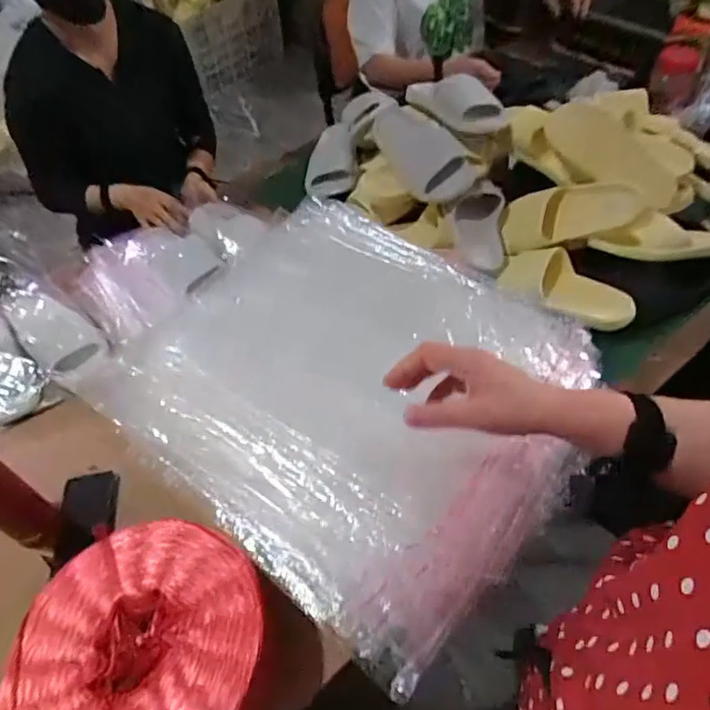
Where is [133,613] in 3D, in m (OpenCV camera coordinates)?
(-0.246, 0.287, 0.611)

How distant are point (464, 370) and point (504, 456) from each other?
0.377 feet

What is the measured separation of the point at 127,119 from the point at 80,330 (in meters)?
0.652

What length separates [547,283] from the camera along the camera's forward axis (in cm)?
99.9

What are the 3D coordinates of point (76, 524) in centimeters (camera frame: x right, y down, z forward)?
(-40.1, 24.5, 79.4)

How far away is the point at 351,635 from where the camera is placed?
0.471 meters

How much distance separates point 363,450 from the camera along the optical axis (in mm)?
529

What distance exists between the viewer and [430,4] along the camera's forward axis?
1.888m

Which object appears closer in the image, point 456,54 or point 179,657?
point 179,657

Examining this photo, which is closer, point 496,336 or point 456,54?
point 496,336

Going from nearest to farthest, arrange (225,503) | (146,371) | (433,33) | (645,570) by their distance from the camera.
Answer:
(645,570), (225,503), (146,371), (433,33)

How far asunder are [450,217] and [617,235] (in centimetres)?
30.7

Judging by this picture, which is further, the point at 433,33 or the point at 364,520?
the point at 433,33

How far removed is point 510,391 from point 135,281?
0.872 metres

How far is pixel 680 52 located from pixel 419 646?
175.7 centimetres

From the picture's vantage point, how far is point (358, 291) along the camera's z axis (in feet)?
2.259

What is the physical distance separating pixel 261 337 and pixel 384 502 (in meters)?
0.261

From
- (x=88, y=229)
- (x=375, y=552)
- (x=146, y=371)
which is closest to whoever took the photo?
(x=375, y=552)

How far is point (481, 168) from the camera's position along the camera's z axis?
3.859ft

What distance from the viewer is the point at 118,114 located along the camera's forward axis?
1349 millimetres

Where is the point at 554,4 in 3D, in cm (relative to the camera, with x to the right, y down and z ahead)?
(69.0, -121.4, 199.1)

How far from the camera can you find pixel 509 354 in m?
0.610

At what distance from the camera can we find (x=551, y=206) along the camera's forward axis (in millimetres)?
1032
